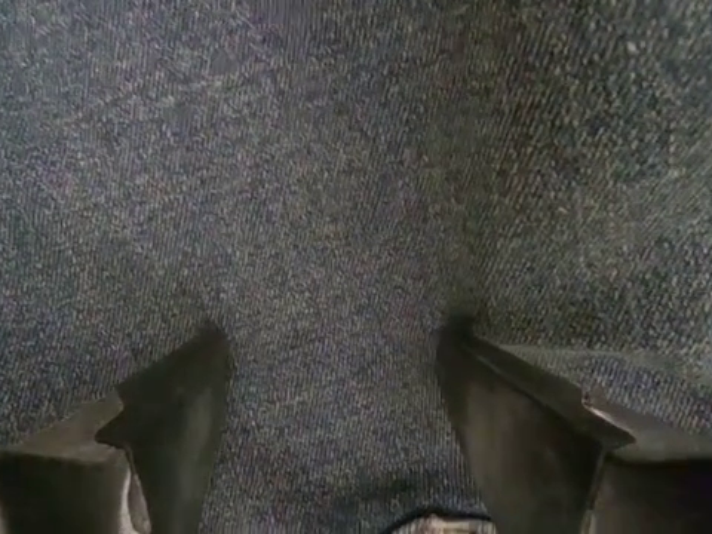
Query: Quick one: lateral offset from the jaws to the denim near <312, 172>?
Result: left 0.005 m
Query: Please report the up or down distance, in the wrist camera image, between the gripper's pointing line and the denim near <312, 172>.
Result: up 0.041 m
